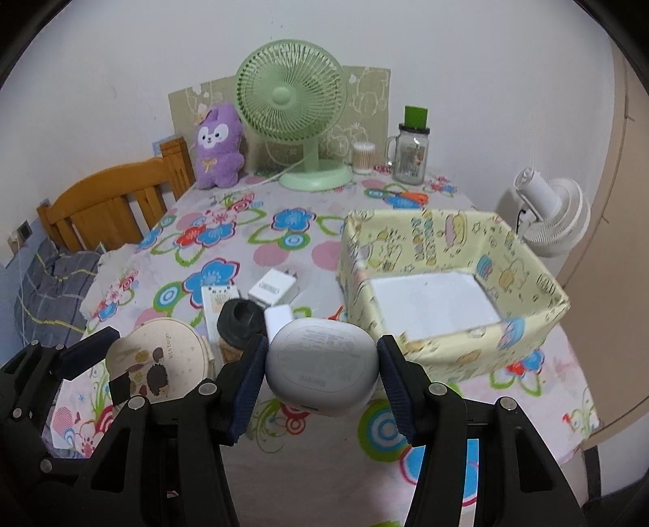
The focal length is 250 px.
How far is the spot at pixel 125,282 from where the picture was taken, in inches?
That's 13 in.
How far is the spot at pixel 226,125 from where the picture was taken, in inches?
That's 19 in.
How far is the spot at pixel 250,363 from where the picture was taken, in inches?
That's 4 in.
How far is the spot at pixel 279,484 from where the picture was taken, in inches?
That's 6 in.
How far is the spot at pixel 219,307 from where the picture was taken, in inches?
That's 10 in.
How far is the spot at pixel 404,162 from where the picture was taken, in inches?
That's 20 in.
